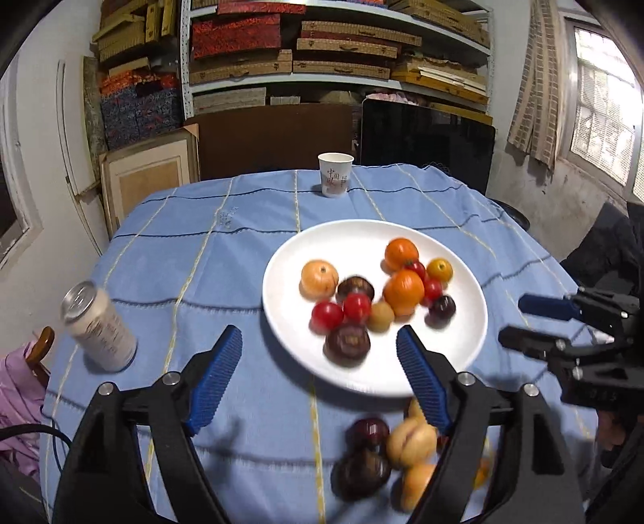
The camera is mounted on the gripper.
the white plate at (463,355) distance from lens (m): 0.20
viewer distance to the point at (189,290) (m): 0.29
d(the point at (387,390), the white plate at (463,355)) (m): 0.09
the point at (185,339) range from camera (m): 0.23
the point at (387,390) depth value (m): 0.17
